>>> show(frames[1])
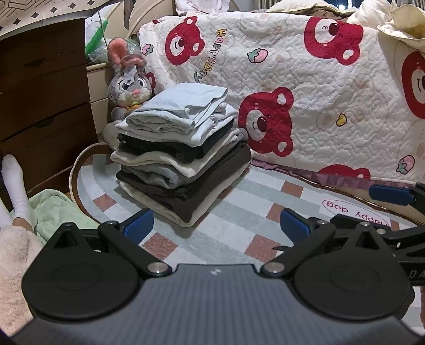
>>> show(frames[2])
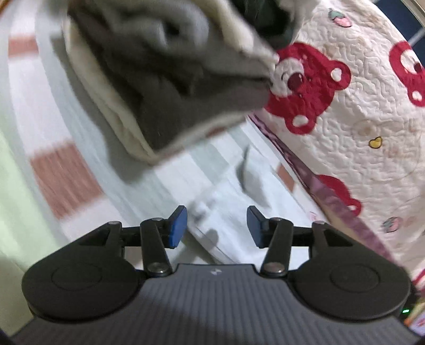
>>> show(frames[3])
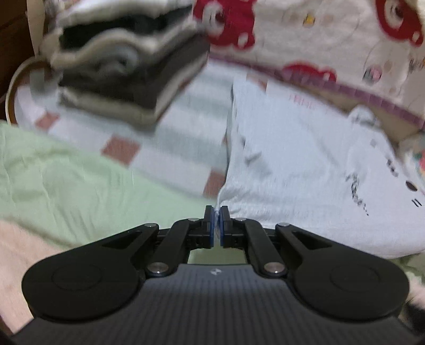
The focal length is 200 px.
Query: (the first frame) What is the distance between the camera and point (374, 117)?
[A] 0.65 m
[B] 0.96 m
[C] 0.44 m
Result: C
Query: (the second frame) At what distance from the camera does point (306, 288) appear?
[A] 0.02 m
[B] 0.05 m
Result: B
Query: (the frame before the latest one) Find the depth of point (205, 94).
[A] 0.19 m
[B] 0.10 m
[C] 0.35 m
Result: A
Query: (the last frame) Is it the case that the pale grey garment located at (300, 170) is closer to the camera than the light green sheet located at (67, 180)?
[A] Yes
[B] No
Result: B
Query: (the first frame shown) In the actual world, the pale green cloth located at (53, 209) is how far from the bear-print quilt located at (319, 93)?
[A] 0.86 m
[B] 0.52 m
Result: A
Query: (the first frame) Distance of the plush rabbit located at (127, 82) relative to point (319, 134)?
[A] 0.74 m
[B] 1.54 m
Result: A
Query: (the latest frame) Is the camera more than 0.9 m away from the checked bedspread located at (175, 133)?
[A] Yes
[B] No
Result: B
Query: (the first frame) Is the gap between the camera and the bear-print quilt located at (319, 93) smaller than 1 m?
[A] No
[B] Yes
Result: B
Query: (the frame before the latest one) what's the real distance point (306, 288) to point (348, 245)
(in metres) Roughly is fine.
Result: 0.04 m
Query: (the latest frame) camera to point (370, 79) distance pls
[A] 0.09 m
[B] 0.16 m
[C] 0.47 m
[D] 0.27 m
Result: C
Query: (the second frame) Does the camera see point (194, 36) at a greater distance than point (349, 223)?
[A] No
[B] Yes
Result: A
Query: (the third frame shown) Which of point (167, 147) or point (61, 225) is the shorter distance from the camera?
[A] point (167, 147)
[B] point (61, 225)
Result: B
